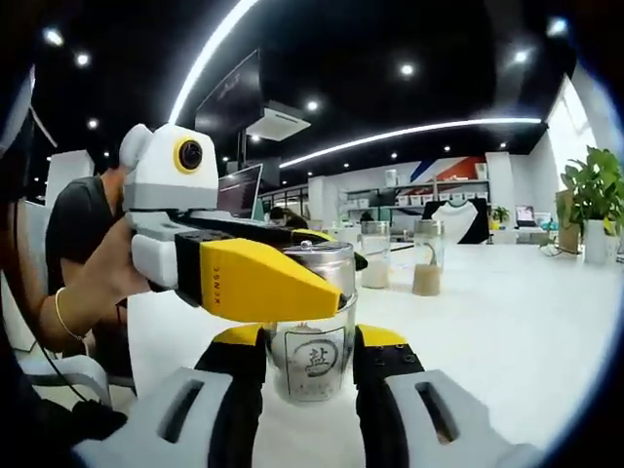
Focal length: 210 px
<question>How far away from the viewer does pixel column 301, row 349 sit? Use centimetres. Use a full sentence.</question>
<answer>The estimated depth of pixel column 301, row 349 from the camera is 8.1 centimetres.</answer>
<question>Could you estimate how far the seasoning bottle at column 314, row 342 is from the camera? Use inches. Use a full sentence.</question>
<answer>The seasoning bottle at column 314, row 342 has a depth from the camera of 3.1 inches.</answer>
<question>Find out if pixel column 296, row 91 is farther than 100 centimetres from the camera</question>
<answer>yes</answer>
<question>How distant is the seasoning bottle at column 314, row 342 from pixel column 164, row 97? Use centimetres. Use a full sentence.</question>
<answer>The vector from pixel column 164, row 97 to the seasoning bottle at column 314, row 342 has a length of 364.9 centimetres.</answer>
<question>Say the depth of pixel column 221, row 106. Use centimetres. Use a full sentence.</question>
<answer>The distance from the camera to pixel column 221, row 106 is 74.1 centimetres.</answer>
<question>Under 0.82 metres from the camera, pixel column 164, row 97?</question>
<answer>no</answer>
